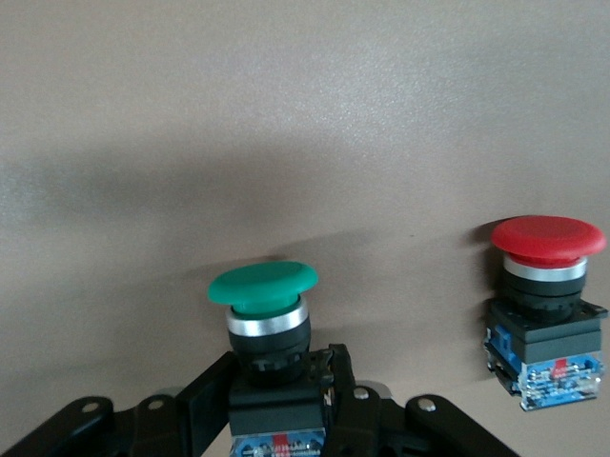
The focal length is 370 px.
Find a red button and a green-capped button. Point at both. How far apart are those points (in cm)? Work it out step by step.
Red button: at (540, 242), depth: about 13.7 cm
Green-capped button: at (263, 289), depth: about 12.3 cm
Gap across the image: about 10.3 cm
Depth gap = 13.7 - 12.3 = 1.4 cm
Straight-line distance = sqrt(gap across the image^2 + depth gap^2) = sqrt(10.3^2 + 1.4^2) = 10.4 cm
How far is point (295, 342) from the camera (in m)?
0.127
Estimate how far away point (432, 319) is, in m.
0.168
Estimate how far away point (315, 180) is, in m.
0.149
